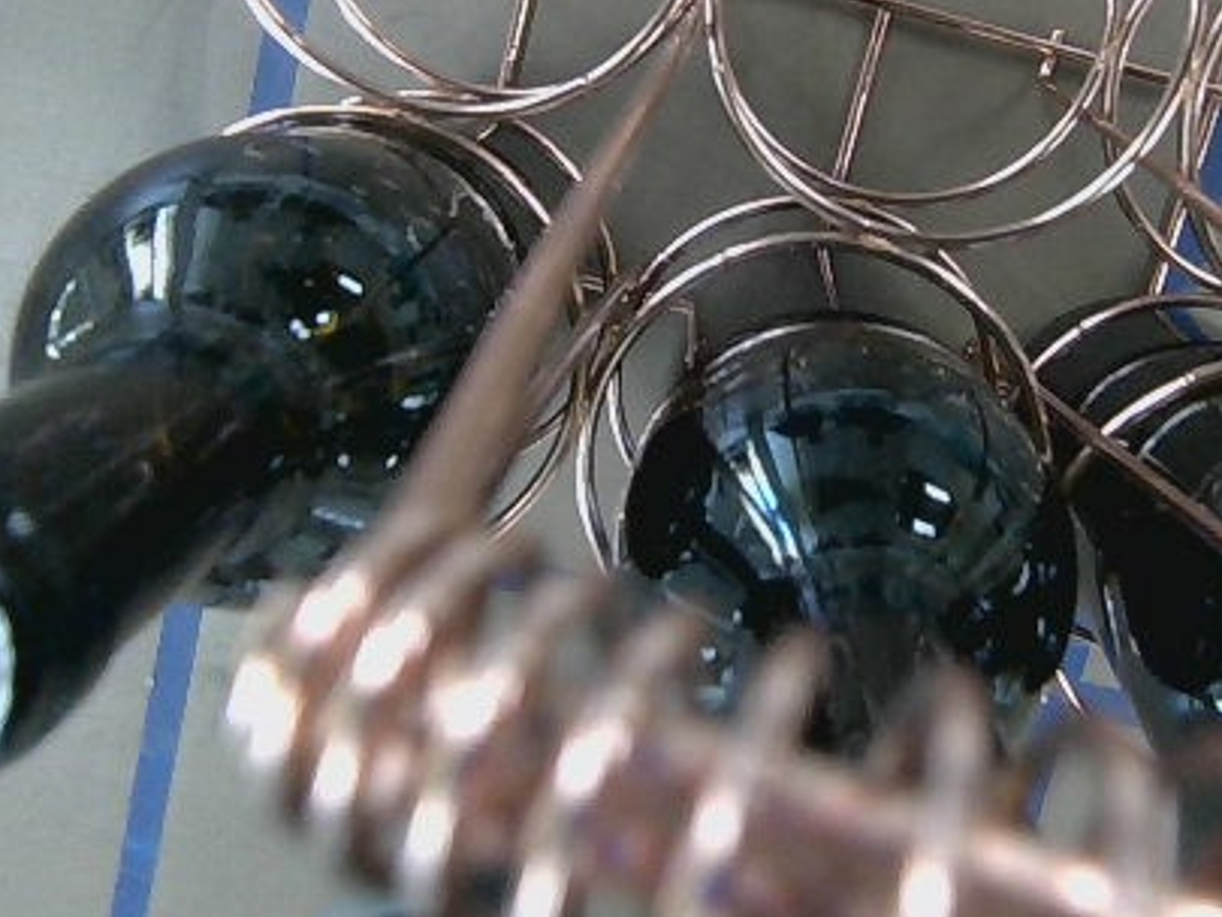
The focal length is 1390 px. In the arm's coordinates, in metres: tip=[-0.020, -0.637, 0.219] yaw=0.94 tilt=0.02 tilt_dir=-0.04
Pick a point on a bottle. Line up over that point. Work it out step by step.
Bottle: pixel (245, 327)
Spot straight below the gripper: (879, 780)
Gap right in the picture: about -0.076 m
Gap up in the picture: about 0.051 m
Picture right, in the arm's axes = (cos(yaw), sin(yaw)) = (cos(0.94), sin(0.94)) = (0.590, 0.808)
Picture up, in the arm's axes = (-sin(yaw), cos(yaw)) = (-0.808, 0.590)
Move = gap right * picture right + gap up * picture up = -0.076 * (0.590, 0.808) + 0.051 * (-0.808, 0.590) = (-0.086, -0.031) m
New position = tip + move = (-0.020, -0.637) + (-0.086, -0.031) = (-0.106, -0.668) m
Distance to move = sqrt((-0.086)^2 + (-0.031)^2) = 0.091 m
Lined up before moving (within 0.02 m)? 0.091 >= 0.02, so no
